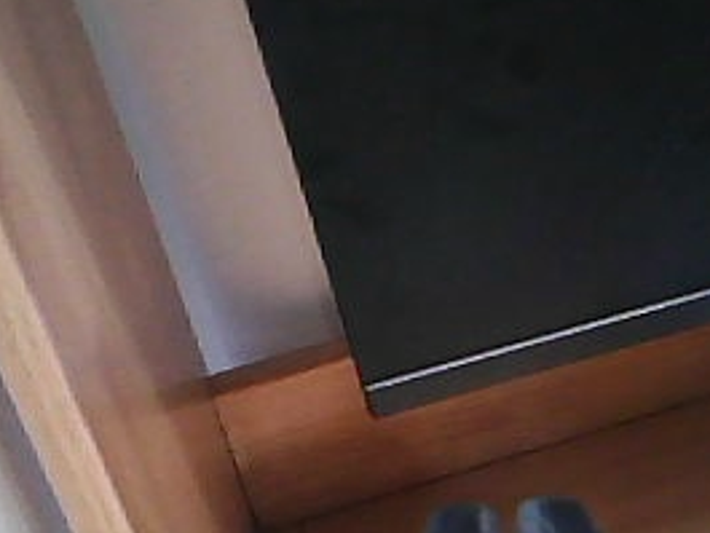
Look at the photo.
measured distance point <344, 210> to point <204, 81> (cm): 18.5
point <344, 210> vs point <204, 81> closest: point <344, 210>
point <135, 38> distance from viewpoint (cm): 53.5
depth at point <95, 285> (cm): 39.4
3D dist point <95, 285> to point <416, 220> (cm): 9.4
point <127, 303> to point <135, 38> straight line (cm): 14.1
